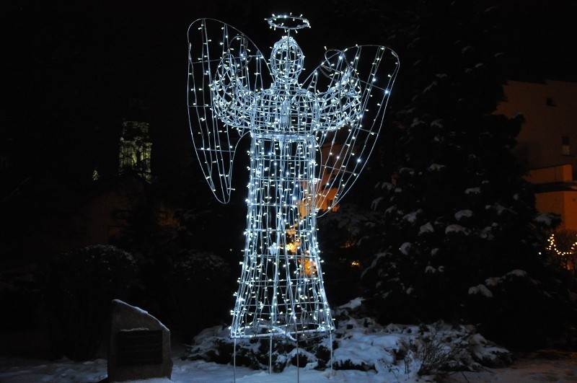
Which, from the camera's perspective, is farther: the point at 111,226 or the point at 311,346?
the point at 111,226

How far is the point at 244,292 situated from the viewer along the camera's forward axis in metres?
7.24

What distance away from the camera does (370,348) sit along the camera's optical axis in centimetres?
834

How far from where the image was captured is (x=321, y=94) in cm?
754

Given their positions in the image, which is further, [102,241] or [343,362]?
[102,241]

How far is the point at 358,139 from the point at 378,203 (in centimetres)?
354

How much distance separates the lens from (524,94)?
24.6 metres

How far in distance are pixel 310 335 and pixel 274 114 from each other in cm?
393

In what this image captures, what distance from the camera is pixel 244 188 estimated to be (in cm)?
1586

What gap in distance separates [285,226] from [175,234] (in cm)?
1074

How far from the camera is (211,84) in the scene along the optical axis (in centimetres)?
714

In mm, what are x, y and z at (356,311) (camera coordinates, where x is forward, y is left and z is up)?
(11500, -1445, -2553)

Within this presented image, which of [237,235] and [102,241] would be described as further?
[102,241]

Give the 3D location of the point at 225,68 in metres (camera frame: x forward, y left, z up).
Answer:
(7.06, 0.82, 1.61)

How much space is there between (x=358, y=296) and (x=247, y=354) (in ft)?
16.8

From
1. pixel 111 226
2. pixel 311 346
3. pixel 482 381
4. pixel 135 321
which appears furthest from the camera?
pixel 111 226

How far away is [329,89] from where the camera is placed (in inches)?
289

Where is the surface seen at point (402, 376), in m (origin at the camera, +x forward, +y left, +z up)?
(7.50, -1.57, -2.55)

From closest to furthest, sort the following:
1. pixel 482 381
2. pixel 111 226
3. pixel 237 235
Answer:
pixel 482 381, pixel 237 235, pixel 111 226

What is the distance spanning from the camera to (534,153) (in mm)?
24438

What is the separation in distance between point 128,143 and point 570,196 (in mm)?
17182

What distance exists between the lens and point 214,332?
34.3ft

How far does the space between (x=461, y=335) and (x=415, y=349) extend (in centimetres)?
105
